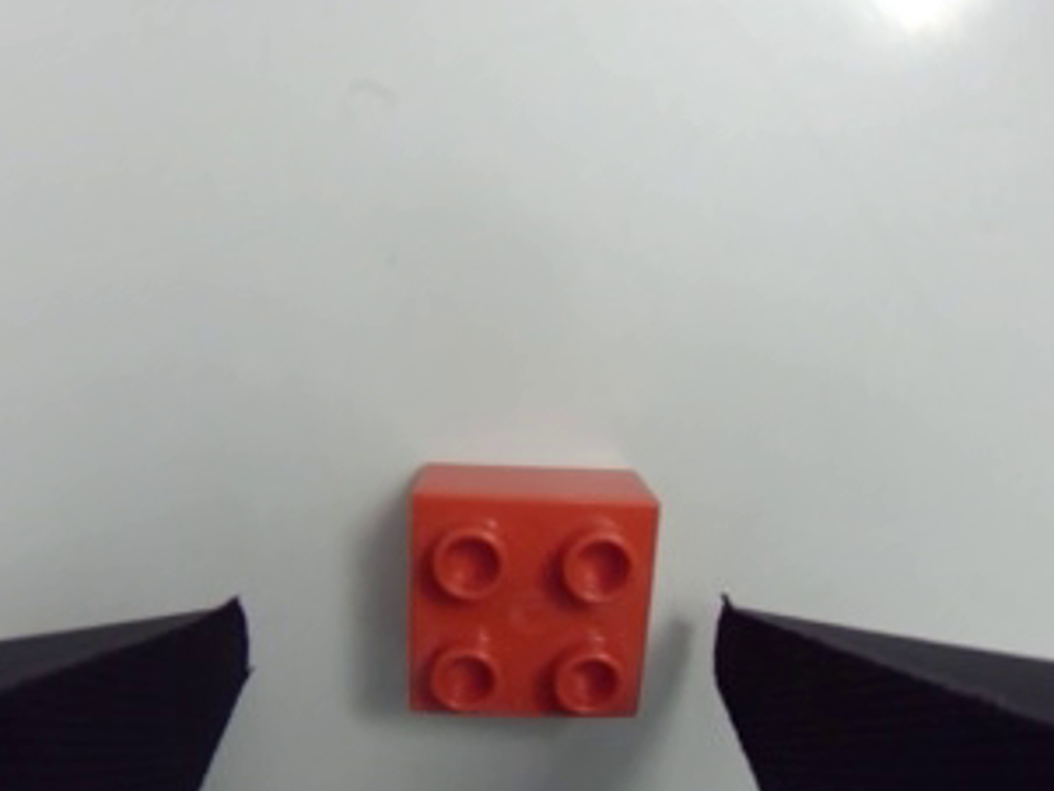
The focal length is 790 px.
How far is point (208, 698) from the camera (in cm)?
9.5
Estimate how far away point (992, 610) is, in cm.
12.0
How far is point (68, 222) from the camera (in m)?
0.11
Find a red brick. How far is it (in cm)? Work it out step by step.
Pixel: (537, 589)
Edge pixels: (411, 588), (649, 595)
Size in pixels = sqrt((649 - 411)**2 + (595 - 588)**2) = 238 px
Real size ~ 3.1 cm
Depth = focal length * real size / size in pixels = 790 * 3.1 / 238 = 10.3 cm
